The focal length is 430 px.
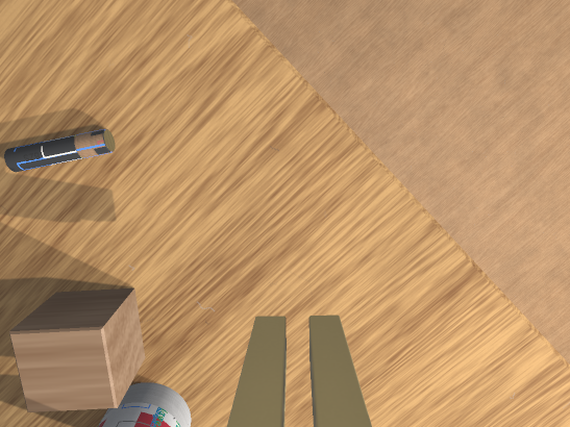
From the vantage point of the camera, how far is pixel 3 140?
0.634 feet

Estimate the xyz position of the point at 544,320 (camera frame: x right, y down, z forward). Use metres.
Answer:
(0.693, 0.284, 1.152)

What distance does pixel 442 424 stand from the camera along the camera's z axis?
23.0 cm

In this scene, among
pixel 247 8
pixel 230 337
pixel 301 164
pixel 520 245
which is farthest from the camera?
pixel 520 245

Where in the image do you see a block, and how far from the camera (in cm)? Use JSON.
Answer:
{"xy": [79, 350], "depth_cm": 17.7}

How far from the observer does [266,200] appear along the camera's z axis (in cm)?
19.9

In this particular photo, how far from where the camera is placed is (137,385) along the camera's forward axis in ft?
0.731

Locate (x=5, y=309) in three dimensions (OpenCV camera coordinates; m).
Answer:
(-0.136, 0.047, 0.215)

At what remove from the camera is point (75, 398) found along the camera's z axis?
0.183 metres

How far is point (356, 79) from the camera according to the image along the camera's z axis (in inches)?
39.24

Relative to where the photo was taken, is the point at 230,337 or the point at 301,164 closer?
the point at 301,164

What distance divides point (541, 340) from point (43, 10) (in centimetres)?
27.4

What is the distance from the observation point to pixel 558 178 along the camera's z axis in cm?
105.2

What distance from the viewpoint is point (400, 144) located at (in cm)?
103.4

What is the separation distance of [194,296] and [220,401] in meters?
0.060

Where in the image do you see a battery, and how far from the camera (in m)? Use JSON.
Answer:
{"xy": [59, 150], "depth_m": 0.184}

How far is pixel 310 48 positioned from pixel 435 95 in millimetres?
312

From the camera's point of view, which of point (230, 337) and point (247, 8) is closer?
point (230, 337)

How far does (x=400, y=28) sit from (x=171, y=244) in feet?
3.056
